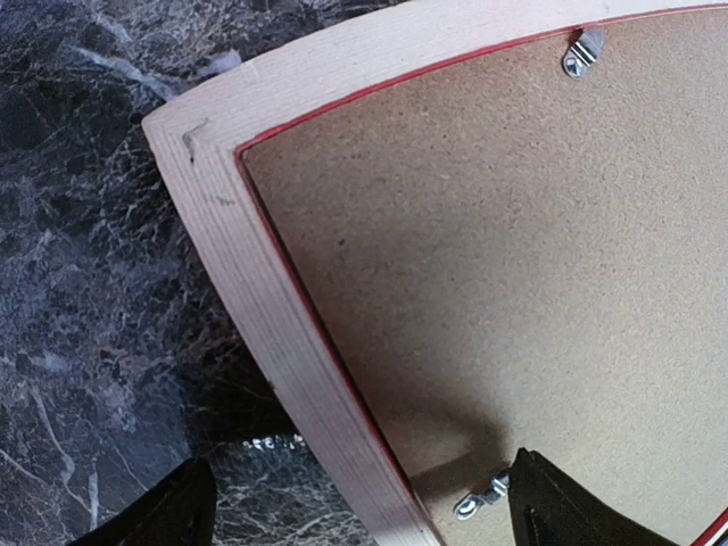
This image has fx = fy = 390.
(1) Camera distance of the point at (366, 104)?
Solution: 9.0 cm
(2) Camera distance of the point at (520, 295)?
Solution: 10.2 cm
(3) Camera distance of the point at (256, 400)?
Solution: 10.1 cm
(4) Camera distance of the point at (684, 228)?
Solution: 10.7 cm
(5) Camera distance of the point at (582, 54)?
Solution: 9.3 cm
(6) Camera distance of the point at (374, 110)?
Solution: 9.1 cm
